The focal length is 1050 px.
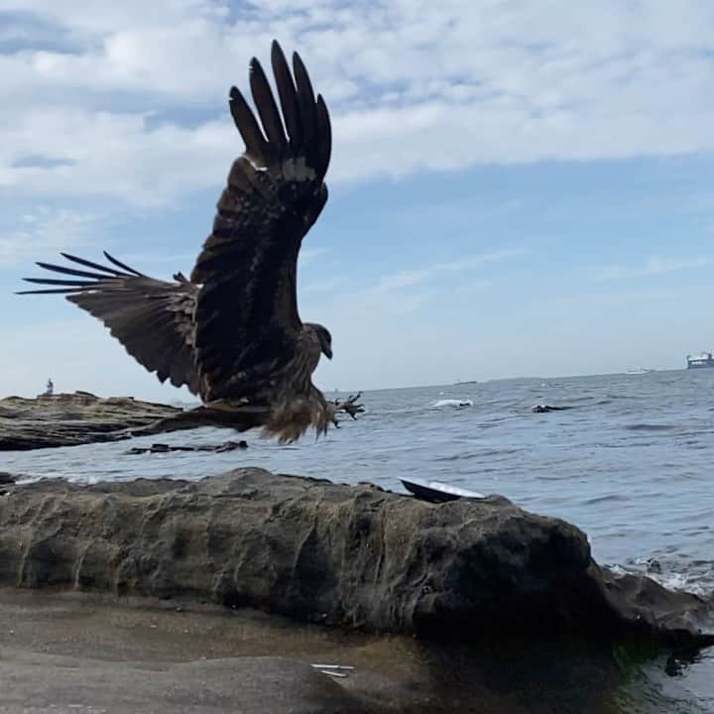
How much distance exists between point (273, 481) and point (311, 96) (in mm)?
1947

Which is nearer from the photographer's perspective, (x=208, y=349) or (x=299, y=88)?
(x=299, y=88)

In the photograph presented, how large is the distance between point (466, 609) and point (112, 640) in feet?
4.60

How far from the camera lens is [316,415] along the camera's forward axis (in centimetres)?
686

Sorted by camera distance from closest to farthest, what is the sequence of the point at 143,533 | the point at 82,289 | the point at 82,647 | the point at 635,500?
the point at 82,647 → the point at 143,533 → the point at 82,289 → the point at 635,500

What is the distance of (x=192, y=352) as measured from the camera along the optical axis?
6789 millimetres

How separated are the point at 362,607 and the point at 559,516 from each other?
183 inches

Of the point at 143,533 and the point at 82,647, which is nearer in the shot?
the point at 82,647

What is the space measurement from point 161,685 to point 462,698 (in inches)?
46.5

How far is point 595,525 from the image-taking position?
27.0 feet

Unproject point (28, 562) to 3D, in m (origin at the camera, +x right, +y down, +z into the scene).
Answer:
(-1.55, 0.97, 4.95)

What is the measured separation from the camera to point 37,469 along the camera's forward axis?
613 inches

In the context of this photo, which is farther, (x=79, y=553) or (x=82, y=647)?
(x=79, y=553)

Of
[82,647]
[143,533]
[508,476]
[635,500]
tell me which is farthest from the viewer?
[508,476]

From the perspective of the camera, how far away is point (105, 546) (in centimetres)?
486

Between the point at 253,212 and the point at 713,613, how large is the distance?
10.2 ft

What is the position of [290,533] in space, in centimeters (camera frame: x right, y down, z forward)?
(-29, 77, 461)

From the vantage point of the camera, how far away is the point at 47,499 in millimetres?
5184

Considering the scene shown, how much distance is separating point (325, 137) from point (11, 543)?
2547mm

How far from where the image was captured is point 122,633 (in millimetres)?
4199

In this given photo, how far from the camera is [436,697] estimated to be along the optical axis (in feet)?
12.4

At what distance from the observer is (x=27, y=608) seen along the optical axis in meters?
4.54

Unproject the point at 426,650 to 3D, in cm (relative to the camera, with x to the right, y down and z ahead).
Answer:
(28, 116, 416)
